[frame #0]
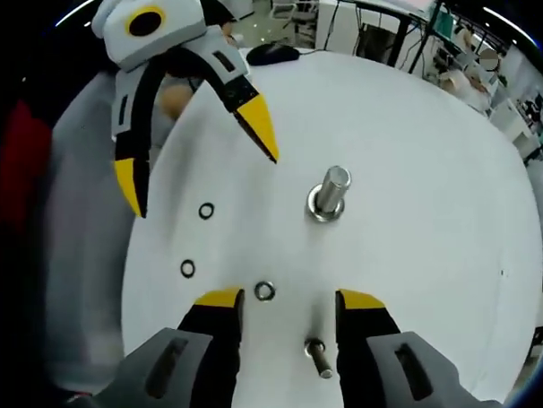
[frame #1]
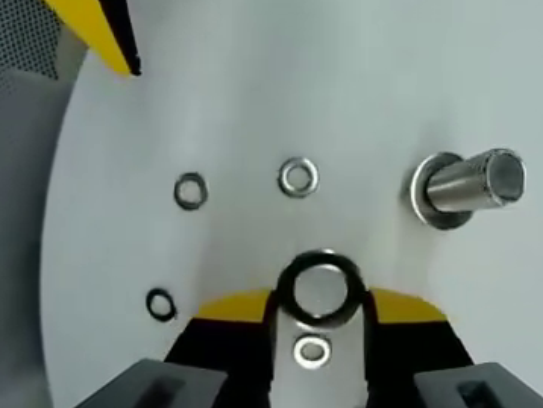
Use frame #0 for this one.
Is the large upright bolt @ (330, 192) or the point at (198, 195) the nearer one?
Out of the large upright bolt @ (330, 192) and the point at (198, 195), closest to the camera is the large upright bolt @ (330, 192).
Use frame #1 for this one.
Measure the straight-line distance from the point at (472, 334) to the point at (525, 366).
The distance separating the point at (472, 334) and the point at (525, 366) is roughly 0.055 m.
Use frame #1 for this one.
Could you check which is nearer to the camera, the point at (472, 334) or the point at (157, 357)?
Out of the point at (472, 334) and the point at (157, 357), closest to the camera is the point at (472, 334).
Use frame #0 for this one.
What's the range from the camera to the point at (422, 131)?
In camera coordinates, the point at (422, 131) has a depth of 0.222 m.
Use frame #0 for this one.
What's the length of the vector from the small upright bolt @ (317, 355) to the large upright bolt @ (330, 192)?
The small upright bolt @ (317, 355) and the large upright bolt @ (330, 192) are 0.130 m apart.
